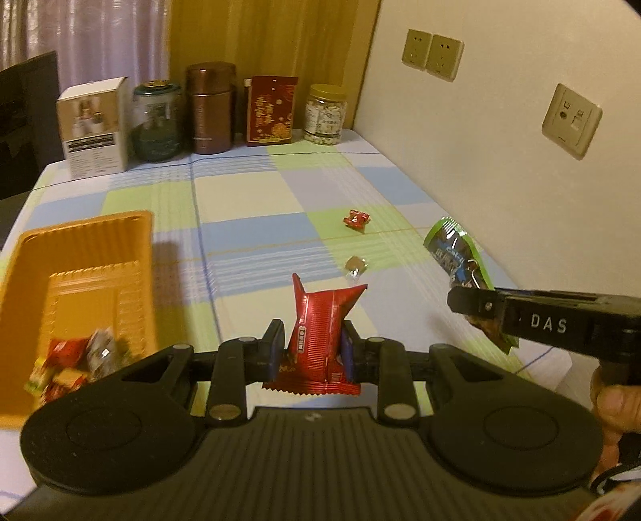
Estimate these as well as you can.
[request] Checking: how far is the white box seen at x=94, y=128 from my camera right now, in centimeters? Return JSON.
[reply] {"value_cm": 42.4}
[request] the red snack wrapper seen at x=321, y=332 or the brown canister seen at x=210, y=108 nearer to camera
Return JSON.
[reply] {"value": "red snack wrapper"}
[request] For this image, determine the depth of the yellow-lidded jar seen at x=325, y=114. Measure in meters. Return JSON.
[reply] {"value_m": 0.654}
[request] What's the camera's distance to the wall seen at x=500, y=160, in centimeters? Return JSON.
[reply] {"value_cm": 42.9}
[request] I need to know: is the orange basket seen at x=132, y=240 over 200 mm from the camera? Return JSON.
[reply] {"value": true}
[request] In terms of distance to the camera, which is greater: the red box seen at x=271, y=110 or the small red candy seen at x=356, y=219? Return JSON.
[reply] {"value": "red box"}
